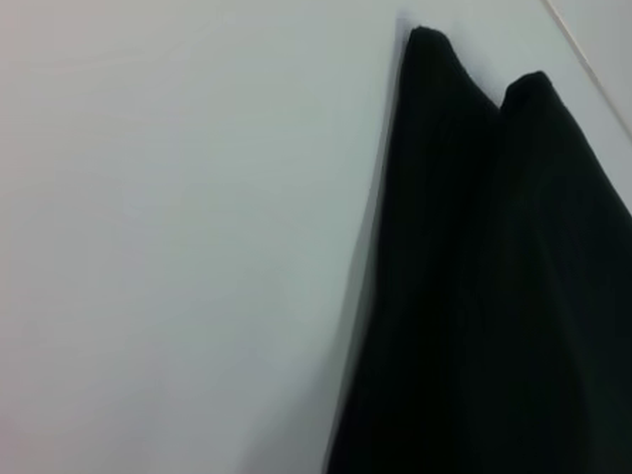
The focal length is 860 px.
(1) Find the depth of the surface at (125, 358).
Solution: About 0.169 meters.
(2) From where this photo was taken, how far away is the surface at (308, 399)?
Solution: About 0.206 meters.
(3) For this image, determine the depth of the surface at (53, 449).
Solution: About 0.153 meters.
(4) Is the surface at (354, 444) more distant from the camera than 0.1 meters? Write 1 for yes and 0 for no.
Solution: 1
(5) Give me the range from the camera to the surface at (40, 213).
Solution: About 0.162 meters.
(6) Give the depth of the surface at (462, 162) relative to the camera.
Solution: About 0.266 meters.
